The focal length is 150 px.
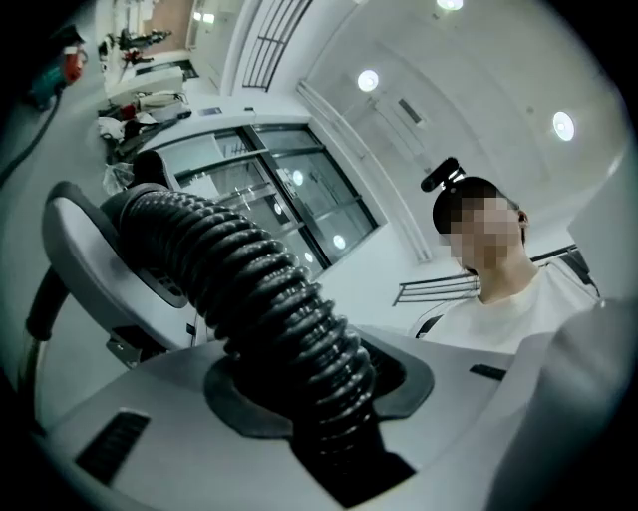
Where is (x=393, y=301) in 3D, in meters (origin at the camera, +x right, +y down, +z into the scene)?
(1.631, 1.084, 2.998)

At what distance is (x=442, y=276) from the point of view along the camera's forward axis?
2.581 metres

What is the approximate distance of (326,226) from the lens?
3165 mm

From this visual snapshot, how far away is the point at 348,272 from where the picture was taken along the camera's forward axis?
2585 millimetres

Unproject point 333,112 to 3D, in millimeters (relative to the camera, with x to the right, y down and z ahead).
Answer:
(413, -3857, 3243)

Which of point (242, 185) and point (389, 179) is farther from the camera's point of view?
point (389, 179)

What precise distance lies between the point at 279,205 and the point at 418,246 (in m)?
3.559

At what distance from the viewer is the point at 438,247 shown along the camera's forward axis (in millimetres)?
3495

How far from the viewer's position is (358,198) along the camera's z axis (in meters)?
3.781

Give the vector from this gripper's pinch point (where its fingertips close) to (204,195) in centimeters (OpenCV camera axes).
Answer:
(-181.7, -96.6, 187.1)

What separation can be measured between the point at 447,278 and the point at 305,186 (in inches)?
137.43

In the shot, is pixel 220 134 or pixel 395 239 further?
pixel 395 239

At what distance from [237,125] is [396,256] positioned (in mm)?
4772

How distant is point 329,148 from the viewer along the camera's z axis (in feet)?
12.186

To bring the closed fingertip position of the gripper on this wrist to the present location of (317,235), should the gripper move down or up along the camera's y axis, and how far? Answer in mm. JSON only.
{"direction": "up", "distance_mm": 375}

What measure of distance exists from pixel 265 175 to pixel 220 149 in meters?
1.166

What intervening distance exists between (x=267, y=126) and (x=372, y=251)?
391.6 cm

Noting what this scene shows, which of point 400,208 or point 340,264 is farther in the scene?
point 400,208

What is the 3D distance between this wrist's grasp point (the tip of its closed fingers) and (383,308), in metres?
3.177

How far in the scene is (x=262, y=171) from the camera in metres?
2.579

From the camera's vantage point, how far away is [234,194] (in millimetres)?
2200

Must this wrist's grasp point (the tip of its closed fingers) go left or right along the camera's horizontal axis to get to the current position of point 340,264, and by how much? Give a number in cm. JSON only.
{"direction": "right", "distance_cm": 36.7}

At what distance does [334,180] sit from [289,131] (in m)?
1.913

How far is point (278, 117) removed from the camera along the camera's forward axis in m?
2.899

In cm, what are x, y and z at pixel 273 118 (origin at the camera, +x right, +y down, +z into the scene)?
(-108.3, -324.6, 284.5)
